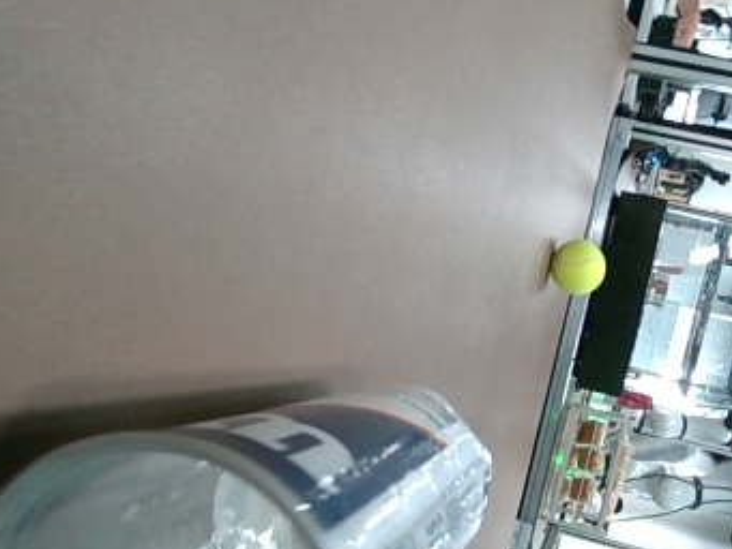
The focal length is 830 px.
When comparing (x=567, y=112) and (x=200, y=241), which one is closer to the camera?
(x=200, y=241)

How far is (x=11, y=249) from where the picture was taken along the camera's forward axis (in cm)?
15.7

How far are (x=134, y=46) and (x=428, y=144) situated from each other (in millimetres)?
226

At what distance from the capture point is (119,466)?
18.0 cm

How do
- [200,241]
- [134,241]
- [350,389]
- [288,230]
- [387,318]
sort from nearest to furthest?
1. [134,241]
2. [200,241]
3. [288,230]
4. [350,389]
5. [387,318]

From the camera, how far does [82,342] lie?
0.593 ft

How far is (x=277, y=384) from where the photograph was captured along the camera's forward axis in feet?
0.93

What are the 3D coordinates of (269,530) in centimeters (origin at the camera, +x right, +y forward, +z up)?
(-2.8, 24.4, -7.5)

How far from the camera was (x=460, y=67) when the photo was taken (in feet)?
1.36

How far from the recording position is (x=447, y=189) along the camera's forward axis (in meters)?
0.44

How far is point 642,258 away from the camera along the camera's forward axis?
1.86 meters

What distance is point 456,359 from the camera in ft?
1.86

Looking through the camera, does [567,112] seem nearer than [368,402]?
No

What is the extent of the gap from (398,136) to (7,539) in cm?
22.9

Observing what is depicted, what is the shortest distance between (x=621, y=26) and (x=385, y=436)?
3.481ft

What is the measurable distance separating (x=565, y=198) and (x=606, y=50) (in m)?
0.20

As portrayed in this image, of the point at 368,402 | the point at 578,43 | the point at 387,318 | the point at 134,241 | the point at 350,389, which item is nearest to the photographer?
the point at 134,241

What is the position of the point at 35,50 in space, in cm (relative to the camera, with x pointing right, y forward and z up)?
(-5.5, 15.3, 3.8)

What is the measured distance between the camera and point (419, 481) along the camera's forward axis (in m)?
0.20

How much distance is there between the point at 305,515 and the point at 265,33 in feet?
0.43

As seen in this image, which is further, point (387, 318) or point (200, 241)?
point (387, 318)

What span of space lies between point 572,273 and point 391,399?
0.77m

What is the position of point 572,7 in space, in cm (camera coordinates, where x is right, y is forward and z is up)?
(17.5, 70.1, 22.6)
